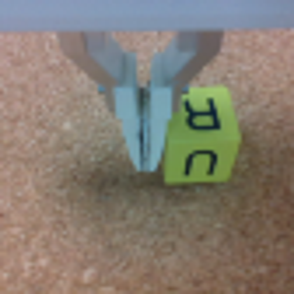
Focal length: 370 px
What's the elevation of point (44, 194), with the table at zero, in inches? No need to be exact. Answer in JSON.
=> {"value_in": 0}
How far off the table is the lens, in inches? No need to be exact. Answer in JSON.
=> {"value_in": 7}
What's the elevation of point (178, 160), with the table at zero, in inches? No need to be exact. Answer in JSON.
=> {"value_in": 1}
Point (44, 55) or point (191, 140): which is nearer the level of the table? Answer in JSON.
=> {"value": "point (44, 55)"}
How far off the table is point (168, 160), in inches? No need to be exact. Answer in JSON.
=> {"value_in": 1}
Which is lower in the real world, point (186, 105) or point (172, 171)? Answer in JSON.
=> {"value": "point (172, 171)"}
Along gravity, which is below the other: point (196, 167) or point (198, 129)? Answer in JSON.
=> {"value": "point (196, 167)"}
